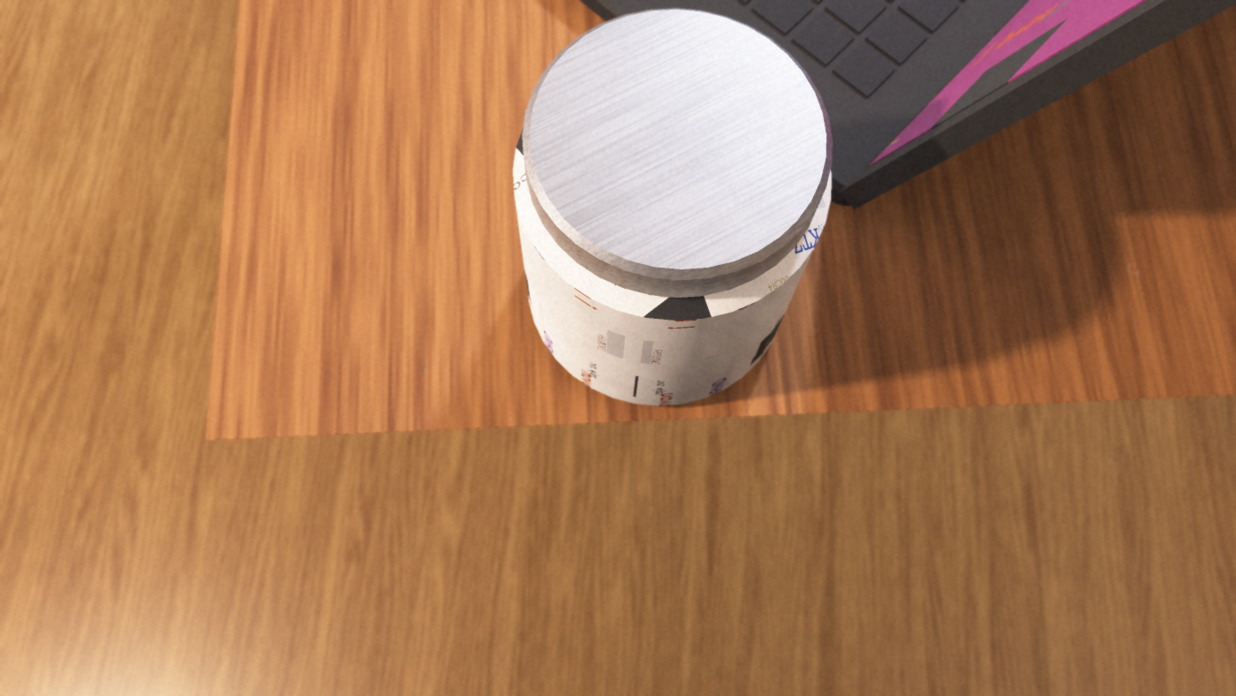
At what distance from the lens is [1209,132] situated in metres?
0.399

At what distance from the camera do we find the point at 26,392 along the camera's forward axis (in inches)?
49.94

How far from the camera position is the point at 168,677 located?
1.164 m

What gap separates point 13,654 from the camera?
46.00 inches

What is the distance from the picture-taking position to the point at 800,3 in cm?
39.9

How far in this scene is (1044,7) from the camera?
349 millimetres

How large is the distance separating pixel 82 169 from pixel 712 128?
1304 mm

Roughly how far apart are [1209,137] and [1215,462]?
3.350 feet

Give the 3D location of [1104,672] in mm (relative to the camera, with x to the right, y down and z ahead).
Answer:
(529, 353, 1190)

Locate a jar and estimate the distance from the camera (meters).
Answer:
(668,201), 0.271 meters

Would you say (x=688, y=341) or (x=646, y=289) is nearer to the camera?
(x=646, y=289)

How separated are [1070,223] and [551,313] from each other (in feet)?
0.634

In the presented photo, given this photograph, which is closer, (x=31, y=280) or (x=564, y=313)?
(x=564, y=313)

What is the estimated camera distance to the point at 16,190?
1357 millimetres

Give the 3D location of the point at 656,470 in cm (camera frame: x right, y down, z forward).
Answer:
(4.4, 14.0, 125.5)

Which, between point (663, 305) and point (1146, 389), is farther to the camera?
point (1146, 389)

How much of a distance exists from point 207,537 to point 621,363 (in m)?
1.028

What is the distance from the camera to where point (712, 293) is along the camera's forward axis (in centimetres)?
27.7
